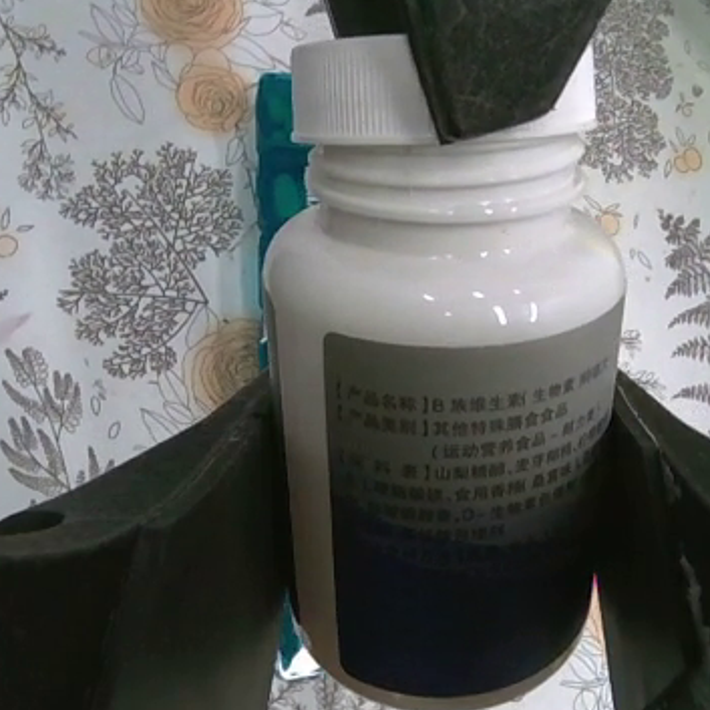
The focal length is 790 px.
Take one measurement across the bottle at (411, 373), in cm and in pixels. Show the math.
Physical size ≈ 4.6 cm
Edge pixels: (273, 363), (612, 389)
Apparent size = √((612 − 273)² + (389 − 363)²) = 340 px
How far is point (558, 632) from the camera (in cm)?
11.2
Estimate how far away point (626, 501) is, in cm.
10.6
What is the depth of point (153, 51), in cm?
29.5
